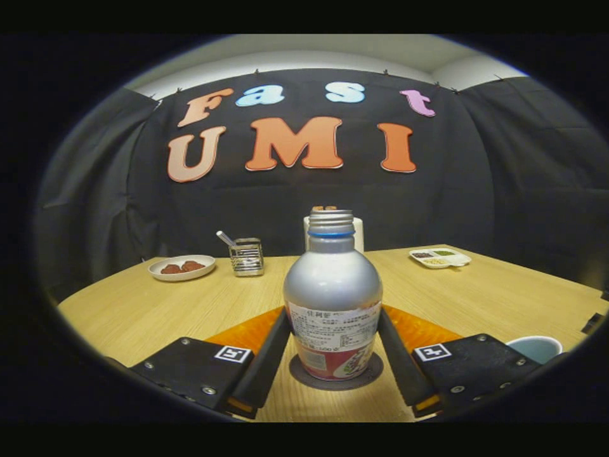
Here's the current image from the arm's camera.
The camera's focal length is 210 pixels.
Find the distance between the coaster at x=335, y=379 and the camera.
1: 12 cm 2: 30 cm 3: 19 cm 4: 8 cm
1: 12 cm

Between the coaster at x=335, y=379 and the bottle at x=332, y=299, how far is it?
1: 9 cm 2: 5 cm
1: 9 cm

the bottle at x=332, y=299 how wide
1: 12 cm 2: 6 cm 3: 3 cm
2: 6 cm

